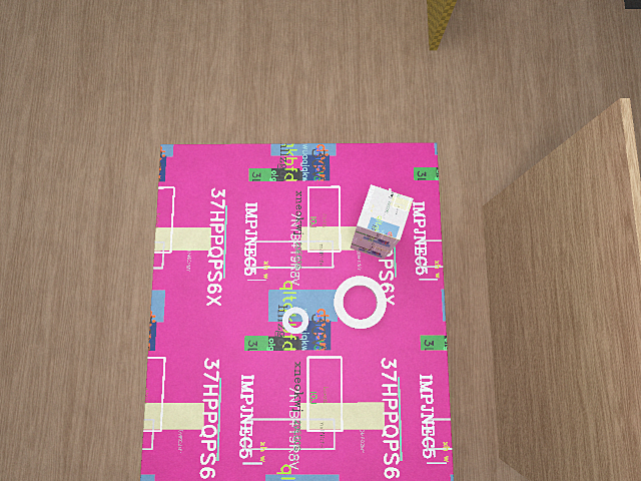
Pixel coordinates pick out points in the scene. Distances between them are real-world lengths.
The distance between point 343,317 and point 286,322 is 12.4 centimetres.
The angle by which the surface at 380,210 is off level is 0°.
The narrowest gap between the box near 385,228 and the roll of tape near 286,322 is 17.6 centimetres.
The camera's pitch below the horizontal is 79°.
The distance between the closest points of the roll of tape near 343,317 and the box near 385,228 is 5.3 centimetres.
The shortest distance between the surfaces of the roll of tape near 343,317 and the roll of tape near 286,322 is 6.1 centimetres.
